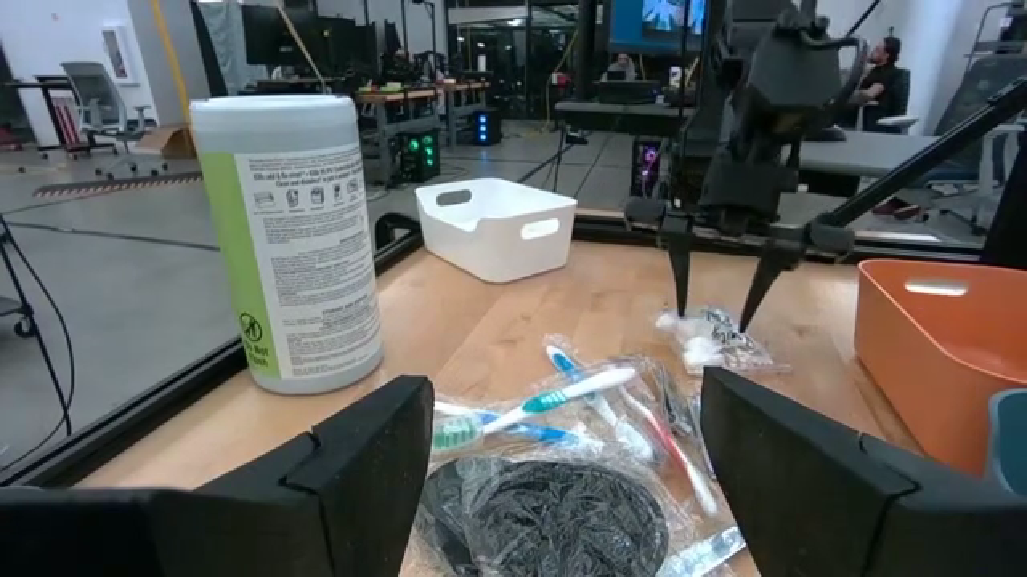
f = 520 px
pixel of the canister ... (286,241)
